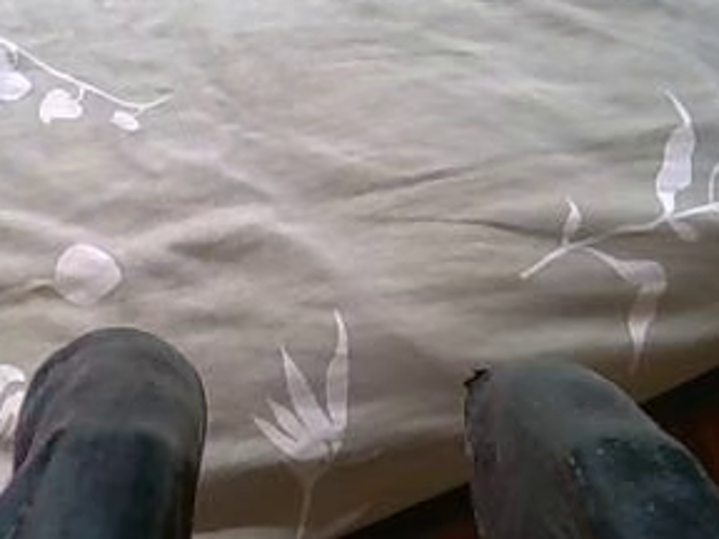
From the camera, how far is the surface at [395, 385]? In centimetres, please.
34 cm
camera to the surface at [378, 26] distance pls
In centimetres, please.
39 cm
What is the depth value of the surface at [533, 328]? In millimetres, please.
386 mm
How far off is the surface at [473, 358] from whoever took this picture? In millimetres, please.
365 mm
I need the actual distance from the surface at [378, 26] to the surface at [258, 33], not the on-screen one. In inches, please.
2 in
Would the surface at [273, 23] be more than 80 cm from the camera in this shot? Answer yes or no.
No
